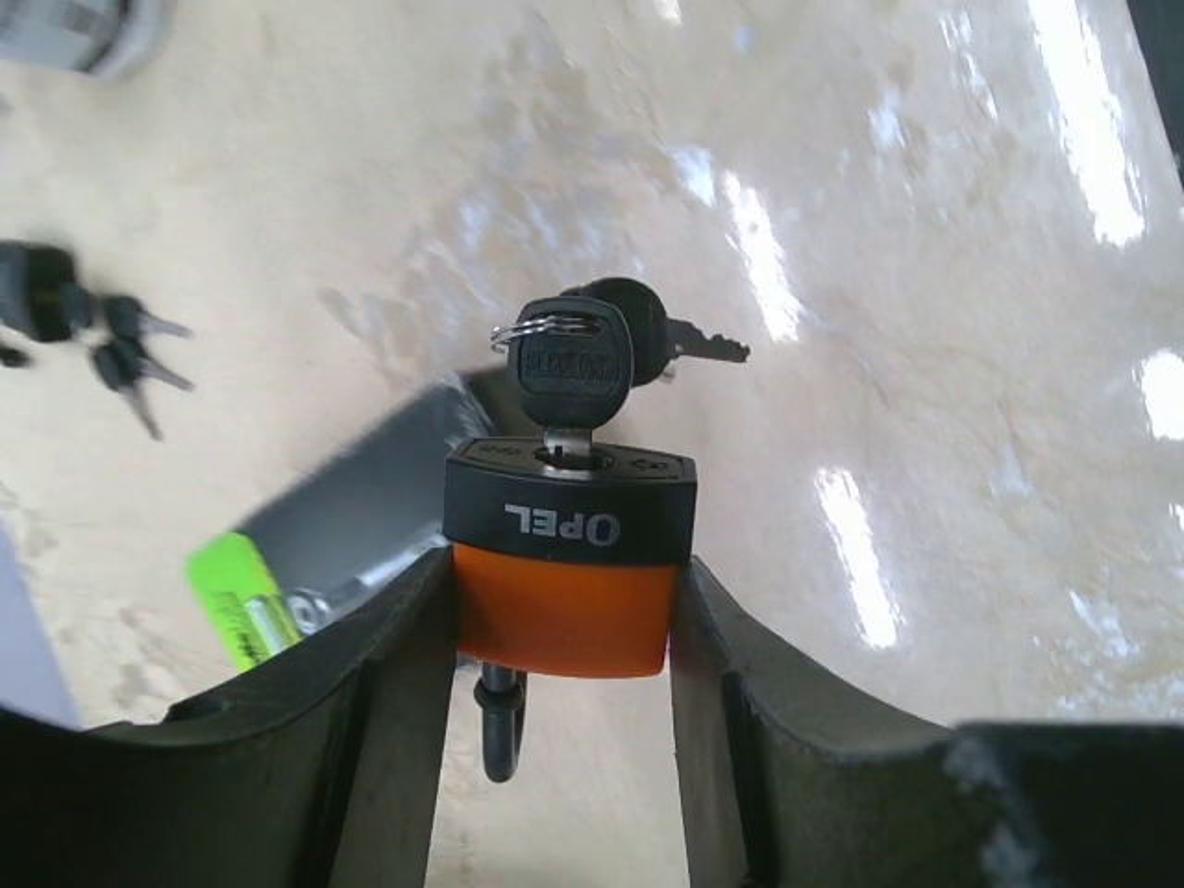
width of the orange padlock (m): 0.04
the orange padlock z distance from camera (m): 0.13
